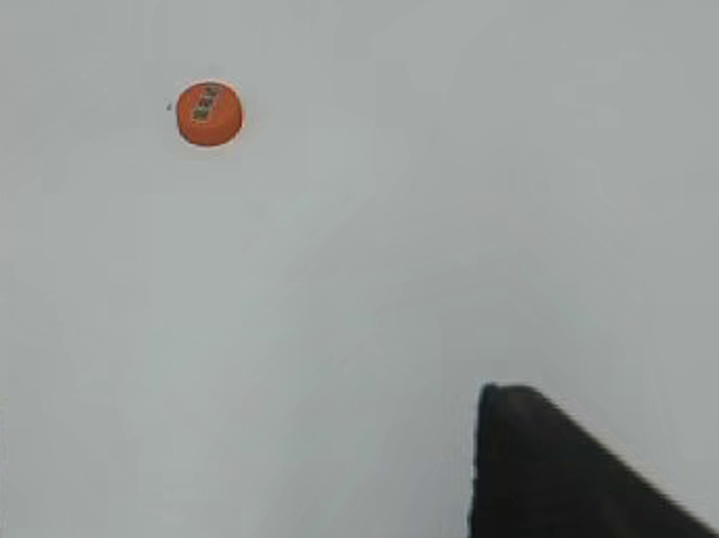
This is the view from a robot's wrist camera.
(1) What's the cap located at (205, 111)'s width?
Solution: I'd estimate 2.9 cm.
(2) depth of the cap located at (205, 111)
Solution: It's 44.5 cm away.
